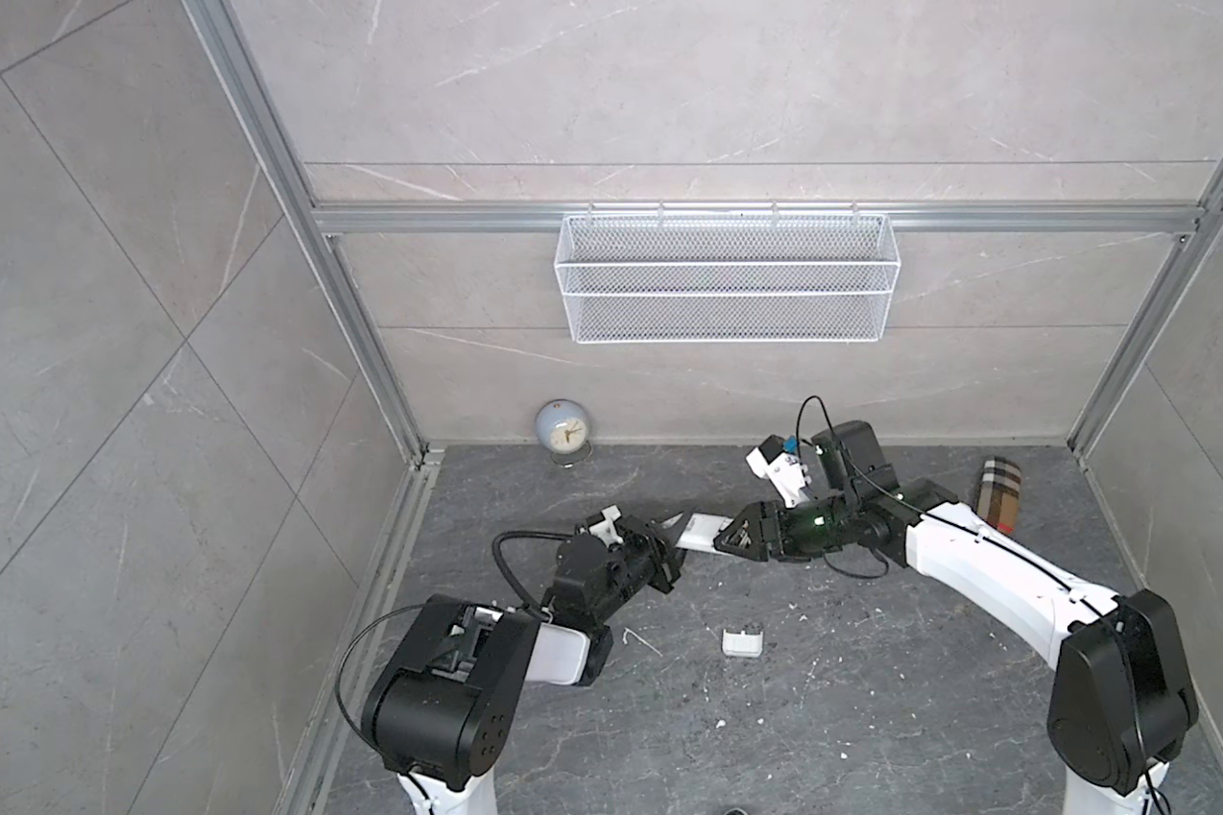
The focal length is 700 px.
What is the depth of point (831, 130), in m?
0.86
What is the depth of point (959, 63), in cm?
80.5
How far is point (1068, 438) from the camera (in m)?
1.27
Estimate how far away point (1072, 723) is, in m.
0.52
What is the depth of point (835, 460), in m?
0.73
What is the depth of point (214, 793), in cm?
79.1
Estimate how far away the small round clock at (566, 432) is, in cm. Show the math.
Edge pixels: (546, 402), (586, 462)
True span ~ 11.9 cm
Span in the image = sqrt((586 - 546)**2 + (462 - 402)**2) = 72 px
Distance from the camera = focal length * true span / span in the image = 700 * 11.9 / 72 = 115.7 cm
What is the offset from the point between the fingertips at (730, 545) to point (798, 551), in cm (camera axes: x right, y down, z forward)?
7.6, 0.3, -6.9
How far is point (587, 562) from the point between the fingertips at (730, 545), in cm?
18.8
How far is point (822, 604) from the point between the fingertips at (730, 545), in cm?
24.0
